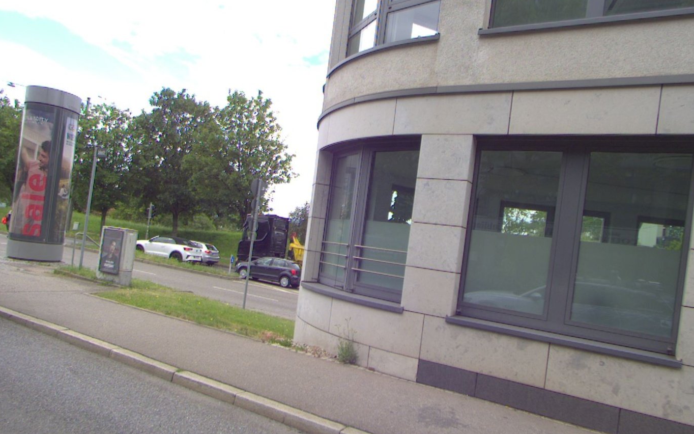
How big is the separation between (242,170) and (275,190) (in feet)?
9.52

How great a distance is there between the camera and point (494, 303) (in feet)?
18.3

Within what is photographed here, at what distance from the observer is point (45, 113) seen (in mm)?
14250

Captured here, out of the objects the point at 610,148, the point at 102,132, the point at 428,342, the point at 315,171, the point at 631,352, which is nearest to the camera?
the point at 631,352

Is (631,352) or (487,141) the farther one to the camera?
(487,141)

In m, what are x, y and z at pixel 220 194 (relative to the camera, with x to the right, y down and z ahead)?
(-8.40, -1.41, 33.18)

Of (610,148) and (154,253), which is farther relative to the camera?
(154,253)

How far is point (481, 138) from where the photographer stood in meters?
5.78

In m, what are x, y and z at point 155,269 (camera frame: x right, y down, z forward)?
(-9.34, 2.48, 24.17)

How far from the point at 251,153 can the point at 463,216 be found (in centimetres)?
3070

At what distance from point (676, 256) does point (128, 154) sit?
38.6 m

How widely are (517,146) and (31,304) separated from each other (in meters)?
7.10

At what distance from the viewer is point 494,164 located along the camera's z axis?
8.10 meters

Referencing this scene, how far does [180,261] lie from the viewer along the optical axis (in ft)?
86.8

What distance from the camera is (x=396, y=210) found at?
20.9 ft

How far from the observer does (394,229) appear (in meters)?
6.42

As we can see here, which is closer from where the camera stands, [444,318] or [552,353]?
[552,353]

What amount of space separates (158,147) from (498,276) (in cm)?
3860

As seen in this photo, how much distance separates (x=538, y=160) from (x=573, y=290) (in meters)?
2.64

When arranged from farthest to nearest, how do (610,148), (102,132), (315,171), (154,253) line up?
1. (102,132)
2. (154,253)
3. (315,171)
4. (610,148)

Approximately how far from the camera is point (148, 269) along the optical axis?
2405 centimetres

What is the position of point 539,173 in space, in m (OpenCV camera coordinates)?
(3.11, -0.67, 8.23)

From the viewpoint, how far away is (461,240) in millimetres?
5618
